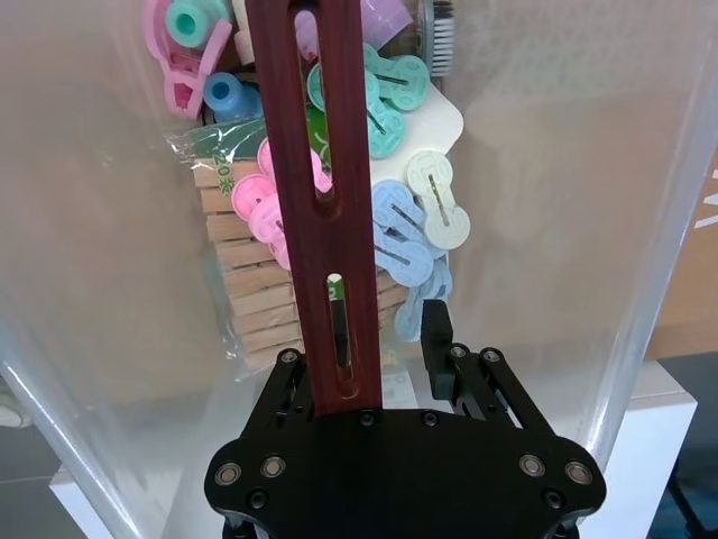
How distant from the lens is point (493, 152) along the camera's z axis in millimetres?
262

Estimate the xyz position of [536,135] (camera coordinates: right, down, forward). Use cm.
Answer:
(10.6, -8.0, 25.9)

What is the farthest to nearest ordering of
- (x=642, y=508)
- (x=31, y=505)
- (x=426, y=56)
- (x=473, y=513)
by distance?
1. (x=31, y=505)
2. (x=642, y=508)
3. (x=426, y=56)
4. (x=473, y=513)

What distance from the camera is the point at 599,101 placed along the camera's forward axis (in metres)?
0.251

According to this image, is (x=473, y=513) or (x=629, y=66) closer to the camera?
(x=473, y=513)

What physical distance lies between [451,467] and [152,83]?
229mm

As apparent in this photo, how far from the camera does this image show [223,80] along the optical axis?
0.662 feet

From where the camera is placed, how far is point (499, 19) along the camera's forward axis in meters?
0.225

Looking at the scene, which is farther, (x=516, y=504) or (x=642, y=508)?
(x=642, y=508)

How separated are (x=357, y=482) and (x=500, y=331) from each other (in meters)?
0.251

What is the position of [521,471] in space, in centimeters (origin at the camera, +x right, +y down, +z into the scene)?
(4.1, 5.0, 10.8)

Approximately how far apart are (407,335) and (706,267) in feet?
0.759

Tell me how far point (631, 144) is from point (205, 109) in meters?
0.247

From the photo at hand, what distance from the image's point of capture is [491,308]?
0.322m

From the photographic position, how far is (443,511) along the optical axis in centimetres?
9.9

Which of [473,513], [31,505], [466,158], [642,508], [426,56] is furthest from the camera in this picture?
[31,505]

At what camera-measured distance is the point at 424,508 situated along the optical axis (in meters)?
0.100

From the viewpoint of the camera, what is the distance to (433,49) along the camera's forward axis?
0.716 ft

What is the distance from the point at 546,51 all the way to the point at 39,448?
1.336 m

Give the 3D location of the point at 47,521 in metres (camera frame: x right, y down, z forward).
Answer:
(-0.838, 0.682, 1.185)

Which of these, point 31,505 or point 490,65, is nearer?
point 490,65

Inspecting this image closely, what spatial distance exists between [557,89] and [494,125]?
0.039 m

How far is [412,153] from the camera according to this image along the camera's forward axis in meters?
0.233
